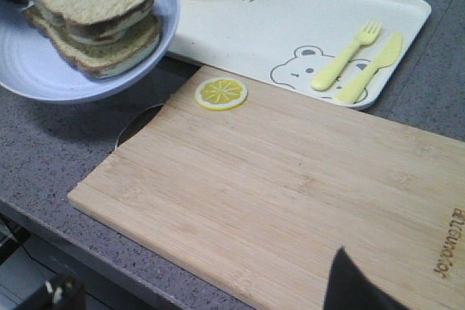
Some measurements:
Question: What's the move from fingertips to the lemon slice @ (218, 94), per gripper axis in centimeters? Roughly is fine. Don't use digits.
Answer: Two centimetres to the right; zero centimetres up; thirty-eight centimetres forward.

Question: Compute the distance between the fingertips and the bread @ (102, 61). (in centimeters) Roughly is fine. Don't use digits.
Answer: Thirty-seven centimetres.

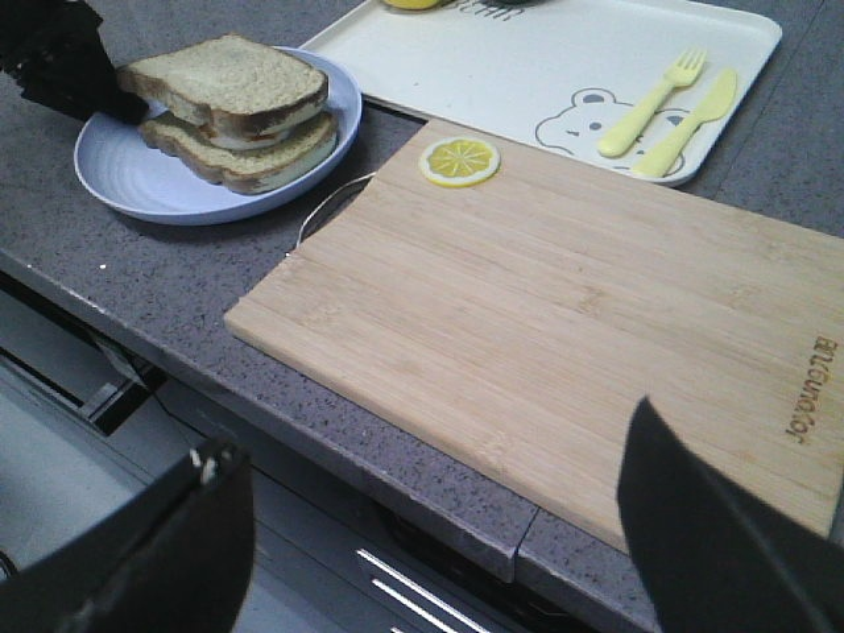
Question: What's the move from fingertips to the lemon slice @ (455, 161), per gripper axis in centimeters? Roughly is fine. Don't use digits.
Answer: Two centimetres to the right; zero centimetres up; thirty-eight centimetres forward.

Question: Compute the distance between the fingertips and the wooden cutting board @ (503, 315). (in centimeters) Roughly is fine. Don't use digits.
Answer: Twenty-seven centimetres.

